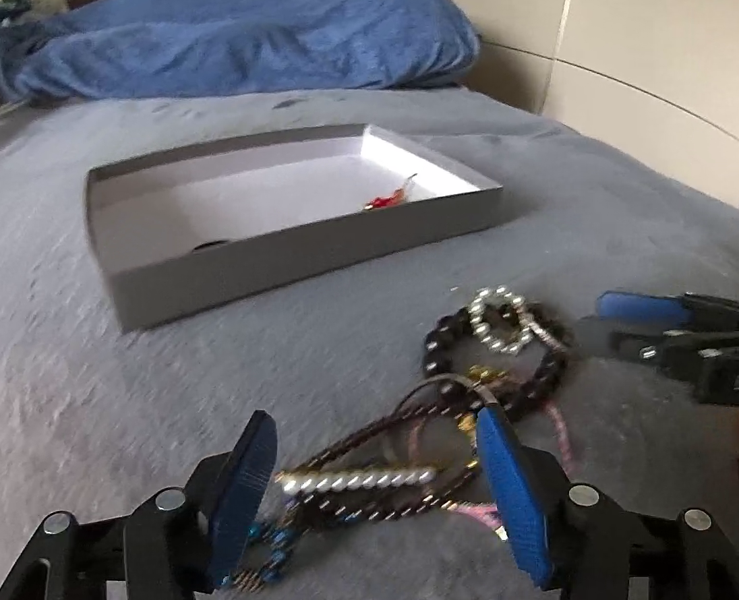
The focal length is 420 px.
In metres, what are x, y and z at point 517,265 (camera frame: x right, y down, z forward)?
(0.108, -0.026, 0.292)

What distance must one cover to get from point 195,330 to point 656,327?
0.730 ft

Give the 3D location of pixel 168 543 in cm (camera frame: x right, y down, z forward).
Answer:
(-3.6, 4.2, 5.7)

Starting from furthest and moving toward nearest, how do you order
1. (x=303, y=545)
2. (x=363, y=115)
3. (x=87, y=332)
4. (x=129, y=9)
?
(x=129, y=9)
(x=363, y=115)
(x=87, y=332)
(x=303, y=545)

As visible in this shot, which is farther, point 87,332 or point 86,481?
point 87,332

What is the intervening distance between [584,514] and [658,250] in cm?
41.6

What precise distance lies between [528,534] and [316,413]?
0.379 ft

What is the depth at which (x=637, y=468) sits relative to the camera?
15.1cm

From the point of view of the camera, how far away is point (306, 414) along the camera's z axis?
0.548ft

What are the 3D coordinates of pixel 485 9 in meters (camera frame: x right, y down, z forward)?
(0.536, -1.374, 1.555)

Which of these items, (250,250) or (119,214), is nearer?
(250,250)

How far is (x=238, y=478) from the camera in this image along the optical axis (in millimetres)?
79

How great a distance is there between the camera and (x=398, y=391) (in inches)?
7.21

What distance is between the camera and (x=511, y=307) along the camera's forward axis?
0.224 meters

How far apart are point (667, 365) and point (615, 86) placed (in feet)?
4.860

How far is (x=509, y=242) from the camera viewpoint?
319 millimetres

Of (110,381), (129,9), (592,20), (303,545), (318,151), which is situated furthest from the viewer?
(592,20)

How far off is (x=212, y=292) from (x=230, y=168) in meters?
0.201

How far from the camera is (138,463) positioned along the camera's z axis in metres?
0.135

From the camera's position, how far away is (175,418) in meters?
0.155

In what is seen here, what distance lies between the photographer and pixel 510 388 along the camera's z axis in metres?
0.181

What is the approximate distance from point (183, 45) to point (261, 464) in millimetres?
1028

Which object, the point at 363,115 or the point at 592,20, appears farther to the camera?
the point at 592,20
